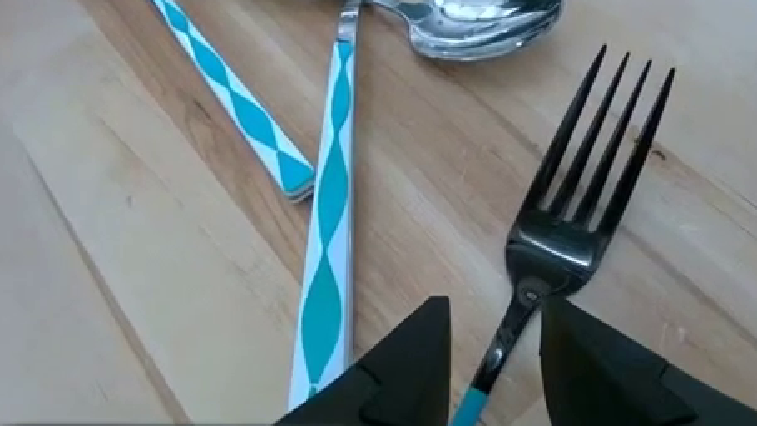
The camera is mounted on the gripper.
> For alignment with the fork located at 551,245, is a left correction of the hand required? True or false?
False
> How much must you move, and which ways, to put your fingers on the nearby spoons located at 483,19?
0.0 centimetres left, 5.7 centimetres up and 7.3 centimetres forward.
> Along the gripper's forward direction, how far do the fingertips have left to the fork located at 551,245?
Approx. 3.7 centimetres.
